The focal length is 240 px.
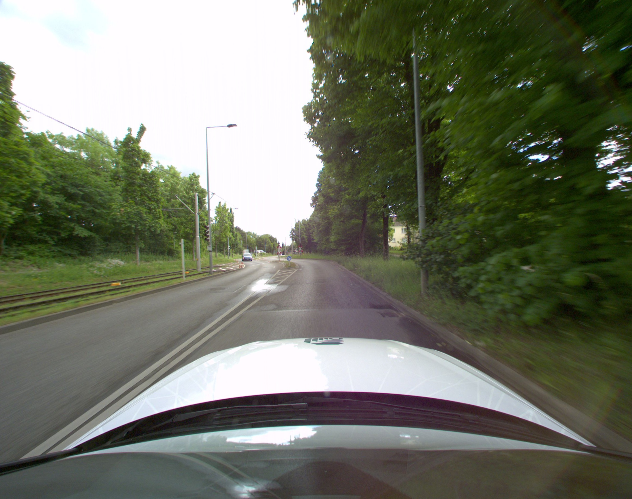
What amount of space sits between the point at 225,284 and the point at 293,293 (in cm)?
440

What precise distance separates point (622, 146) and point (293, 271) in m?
15.0

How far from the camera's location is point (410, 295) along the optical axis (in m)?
6.11

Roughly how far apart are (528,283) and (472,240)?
216 cm

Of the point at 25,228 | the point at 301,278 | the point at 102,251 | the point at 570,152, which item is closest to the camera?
the point at 570,152

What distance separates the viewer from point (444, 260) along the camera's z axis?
5662 mm

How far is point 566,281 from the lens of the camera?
3.52 meters

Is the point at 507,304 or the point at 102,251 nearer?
the point at 507,304

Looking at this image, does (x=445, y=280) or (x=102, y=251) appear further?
(x=102, y=251)

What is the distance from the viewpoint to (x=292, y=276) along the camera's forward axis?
13498 mm

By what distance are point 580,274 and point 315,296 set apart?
19.2 feet

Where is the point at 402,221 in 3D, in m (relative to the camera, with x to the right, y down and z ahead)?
(3.17, -1.02, 9.15)

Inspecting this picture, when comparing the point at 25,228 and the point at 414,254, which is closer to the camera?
the point at 414,254

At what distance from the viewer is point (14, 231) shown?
16799 millimetres

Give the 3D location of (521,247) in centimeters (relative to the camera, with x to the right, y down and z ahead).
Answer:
(320, -1, 376)

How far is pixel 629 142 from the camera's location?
294 cm

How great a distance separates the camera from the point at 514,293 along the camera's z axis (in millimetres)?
3556

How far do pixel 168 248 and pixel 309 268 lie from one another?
2483 centimetres

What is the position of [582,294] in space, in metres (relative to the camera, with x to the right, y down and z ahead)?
(4.12, 0.71, 3.72)

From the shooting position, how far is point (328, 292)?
8.10m

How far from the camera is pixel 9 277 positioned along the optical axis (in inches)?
494

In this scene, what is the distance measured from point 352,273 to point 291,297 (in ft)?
19.7

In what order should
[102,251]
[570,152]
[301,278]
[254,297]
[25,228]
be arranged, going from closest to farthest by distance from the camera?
1. [570,152]
2. [254,297]
3. [301,278]
4. [25,228]
5. [102,251]
